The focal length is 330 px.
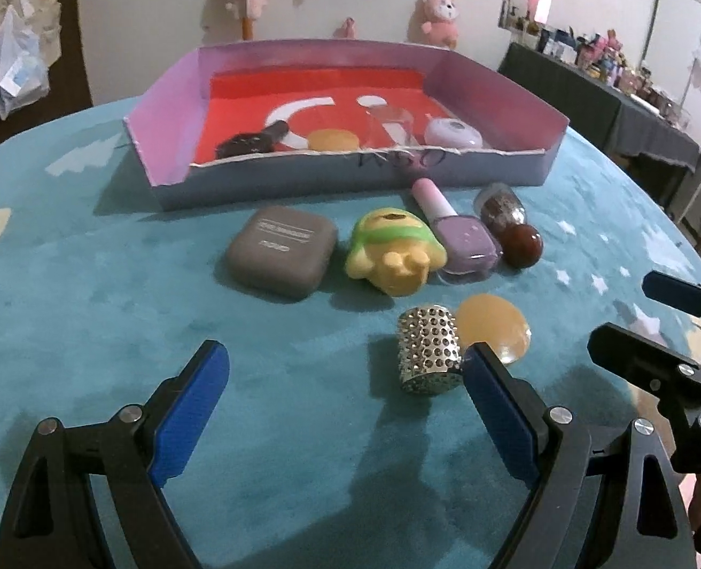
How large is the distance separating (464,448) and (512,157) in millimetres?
194

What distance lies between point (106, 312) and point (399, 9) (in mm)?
1364

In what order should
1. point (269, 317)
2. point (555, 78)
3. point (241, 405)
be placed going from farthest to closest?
point (555, 78)
point (269, 317)
point (241, 405)

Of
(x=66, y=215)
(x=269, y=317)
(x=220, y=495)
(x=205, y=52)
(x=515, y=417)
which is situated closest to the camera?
(x=515, y=417)

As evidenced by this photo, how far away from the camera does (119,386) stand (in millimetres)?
114

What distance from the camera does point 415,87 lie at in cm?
34.9

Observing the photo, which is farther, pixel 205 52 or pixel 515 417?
pixel 205 52

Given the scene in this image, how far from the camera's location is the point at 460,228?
0.169 metres

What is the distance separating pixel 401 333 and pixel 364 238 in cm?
4.6

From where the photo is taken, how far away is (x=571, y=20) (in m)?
0.957

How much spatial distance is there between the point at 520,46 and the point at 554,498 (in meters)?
1.626

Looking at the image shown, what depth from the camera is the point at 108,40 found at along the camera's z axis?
714 millimetres

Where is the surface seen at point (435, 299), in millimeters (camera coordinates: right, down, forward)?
(43, 8, 162)

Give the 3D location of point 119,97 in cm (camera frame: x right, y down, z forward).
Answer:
(-92.5, -72.5, 91.6)

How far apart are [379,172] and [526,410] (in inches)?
6.36

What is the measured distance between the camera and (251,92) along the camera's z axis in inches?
12.09

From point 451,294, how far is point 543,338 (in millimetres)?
56

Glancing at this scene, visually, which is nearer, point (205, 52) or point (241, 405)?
point (241, 405)

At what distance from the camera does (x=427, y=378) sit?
116 millimetres

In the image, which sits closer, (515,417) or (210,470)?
(515,417)

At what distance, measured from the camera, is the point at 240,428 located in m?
0.113

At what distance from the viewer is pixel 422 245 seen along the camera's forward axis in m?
0.142

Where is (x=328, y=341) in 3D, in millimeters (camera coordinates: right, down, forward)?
(-10, 25, 142)
